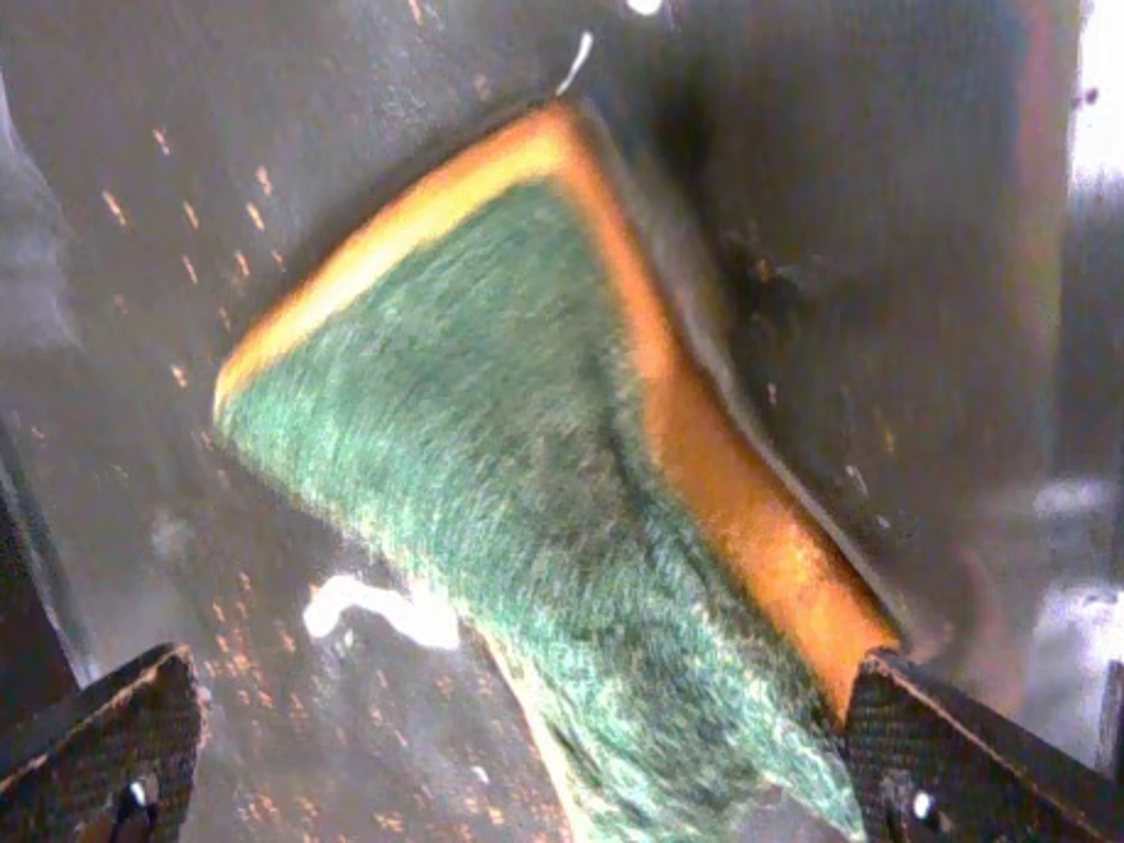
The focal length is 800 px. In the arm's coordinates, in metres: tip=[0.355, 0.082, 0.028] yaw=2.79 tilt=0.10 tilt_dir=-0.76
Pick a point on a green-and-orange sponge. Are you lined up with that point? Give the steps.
Green-and-orange sponge: at (527, 454)
Going straight down, the gripper lands at: (531, 591)
Gap right in the picture ≈ -0.001 m
Gap up in the picture ≈ 0.019 m
Picture right, in the arm's axes = (cos(yaw), sin(yaw)) = (cos(2.79), sin(2.79)) = (-0.939, 0.344)
Picture up, in the arm's axes = (-sin(yaw), cos(yaw)) = (-0.344, -0.939)
Move = gap right × picture right + gap up × picture up = -0.001 × (-0.939, 0.344) + 0.019 × (-0.344, -0.939) = (-0.006, -0.018) m
Goal = tip + move = (0.355, 0.082) + (-0.006, -0.018) = (0.349, 0.064) m
Distance to move = √((-0.006)² + (-0.018)²) = 0.019 m
Lined up (within 0.02 m)? 0.019 < 0.02, so yes
